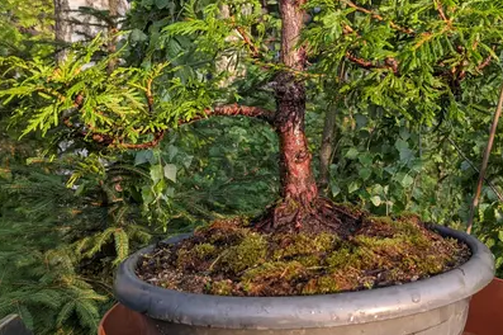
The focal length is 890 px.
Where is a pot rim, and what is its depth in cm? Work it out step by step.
Pixel: (308, 305)
Edge pixels: (126, 305), (490, 278)
Size in pixels = √((490 − 126)² + (305 − 278)²) = 365 px
Physical size ≈ 29.1 cm
Depth = focal length × physical size ÷ size in pixels = 890 × 29.1 ÷ 365 = 71.0 cm
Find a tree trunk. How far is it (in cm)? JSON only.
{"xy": [292, 64], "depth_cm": 90.2}
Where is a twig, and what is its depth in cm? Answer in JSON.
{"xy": [488, 152], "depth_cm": 120.4}
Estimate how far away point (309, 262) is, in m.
0.785
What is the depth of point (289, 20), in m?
0.913
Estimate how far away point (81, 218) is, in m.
1.396
